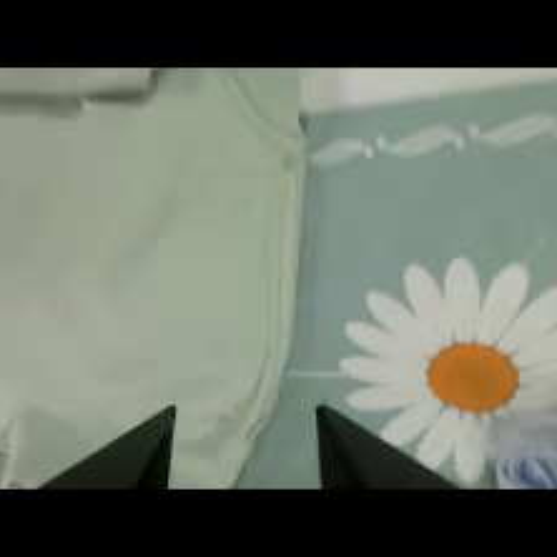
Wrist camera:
- camera distance: pixel (397, 247) less than pixel (81, 274)?
- yes
- From this vantage point, how far off is pixel (332, 350)? No need to be exact.
- 29 cm
- How far back from the lens is pixel (101, 89)? No need to be exact.
- 28 cm
- Kindly provide the distance between pixel (81, 274) and pixel (355, 400). No need to be exact.
- 17 cm
